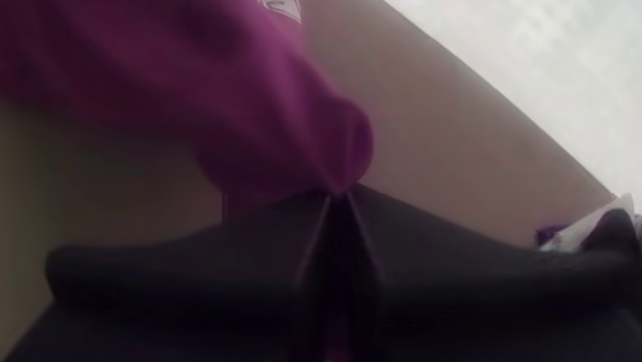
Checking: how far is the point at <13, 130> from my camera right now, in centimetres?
roughly 27.2 cm
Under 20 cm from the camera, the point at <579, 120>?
no
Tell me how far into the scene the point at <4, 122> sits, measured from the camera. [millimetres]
roughly 270 mm
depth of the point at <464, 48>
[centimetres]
roughly 49.2 cm
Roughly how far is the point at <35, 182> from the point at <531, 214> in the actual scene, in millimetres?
roughly 449 mm
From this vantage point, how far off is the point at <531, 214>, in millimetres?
roughly 386 mm
